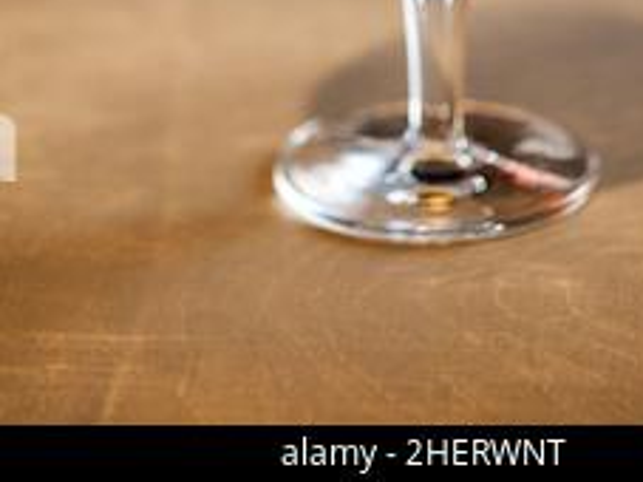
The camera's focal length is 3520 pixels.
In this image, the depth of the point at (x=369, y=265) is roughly 0.737 m.
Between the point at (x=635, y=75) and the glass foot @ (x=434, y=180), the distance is 0.070 m.
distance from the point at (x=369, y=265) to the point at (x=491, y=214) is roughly 0.035 m
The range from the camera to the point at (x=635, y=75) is 0.826 m.
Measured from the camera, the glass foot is 0.778 m away.
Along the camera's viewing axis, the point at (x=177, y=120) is 0.804 m out.
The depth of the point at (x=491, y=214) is 0.760 m.
